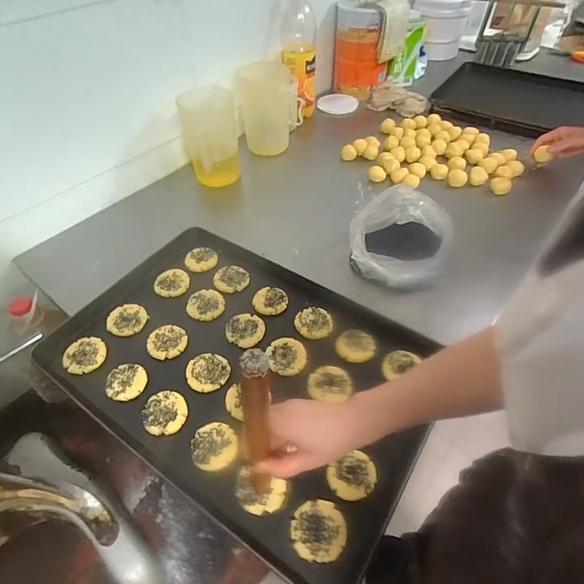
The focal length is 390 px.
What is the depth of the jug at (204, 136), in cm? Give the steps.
Edge pixels: (201, 86), (222, 187)
Real size ≈ 24.6 cm
Apparent size = √((222 − 201)² + (187 − 86)²) = 103 px
Distance = focal length × real size ÷ apparent size = 390 × 24.6 ÷ 103 = 93.1 cm
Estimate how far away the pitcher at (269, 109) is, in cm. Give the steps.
Edge pixels: (264, 60), (272, 156)
Real size ≈ 25.5 cm
Apparent size = √((272 − 264)² + (156 − 60)²) = 96 px
Distance = focal length × real size ÷ apparent size = 390 × 25.5 ÷ 96 = 103.6 cm
